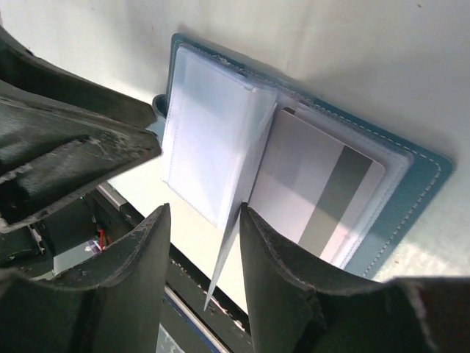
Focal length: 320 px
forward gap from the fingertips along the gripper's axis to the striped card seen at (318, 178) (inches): 0.4
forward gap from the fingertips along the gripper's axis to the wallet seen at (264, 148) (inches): 1.3
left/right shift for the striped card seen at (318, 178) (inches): right 2.1
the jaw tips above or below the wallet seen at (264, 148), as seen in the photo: below
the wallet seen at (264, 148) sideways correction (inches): right 1.2
